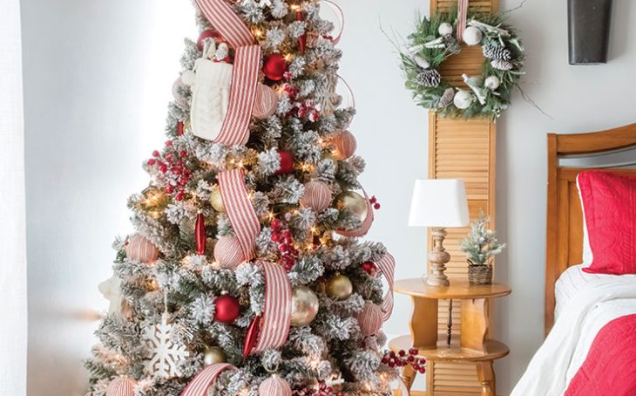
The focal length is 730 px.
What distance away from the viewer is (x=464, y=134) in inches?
145

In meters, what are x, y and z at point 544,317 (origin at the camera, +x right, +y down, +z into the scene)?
(1.12, 0.59, 3.62)

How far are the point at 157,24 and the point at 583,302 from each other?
6.18 feet

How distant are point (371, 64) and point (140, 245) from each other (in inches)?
95.7

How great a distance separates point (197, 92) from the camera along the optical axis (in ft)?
5.32

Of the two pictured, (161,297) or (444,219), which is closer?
(161,297)

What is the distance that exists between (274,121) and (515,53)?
7.33 feet

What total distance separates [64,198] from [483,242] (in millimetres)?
2133

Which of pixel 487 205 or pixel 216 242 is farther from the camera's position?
pixel 487 205

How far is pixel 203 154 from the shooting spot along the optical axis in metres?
1.64

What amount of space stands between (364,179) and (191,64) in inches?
87.5

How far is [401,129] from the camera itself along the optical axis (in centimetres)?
380

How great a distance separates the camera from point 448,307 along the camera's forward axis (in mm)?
3660

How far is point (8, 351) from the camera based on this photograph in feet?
4.22

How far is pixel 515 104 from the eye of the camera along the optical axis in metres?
3.66

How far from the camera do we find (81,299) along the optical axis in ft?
6.32

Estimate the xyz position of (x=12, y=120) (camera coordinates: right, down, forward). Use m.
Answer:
(-0.55, -0.14, 1.31)

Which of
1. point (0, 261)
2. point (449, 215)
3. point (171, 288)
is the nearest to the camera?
point (0, 261)

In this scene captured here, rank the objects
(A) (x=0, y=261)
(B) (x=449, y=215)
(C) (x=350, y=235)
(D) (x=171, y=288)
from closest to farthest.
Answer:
(A) (x=0, y=261), (D) (x=171, y=288), (C) (x=350, y=235), (B) (x=449, y=215)

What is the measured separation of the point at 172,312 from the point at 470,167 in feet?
7.66

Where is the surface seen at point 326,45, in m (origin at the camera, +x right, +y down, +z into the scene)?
(0.02, -0.36, 1.73)

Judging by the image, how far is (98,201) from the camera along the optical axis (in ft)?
6.64

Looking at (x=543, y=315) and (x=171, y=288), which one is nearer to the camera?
(x=171, y=288)
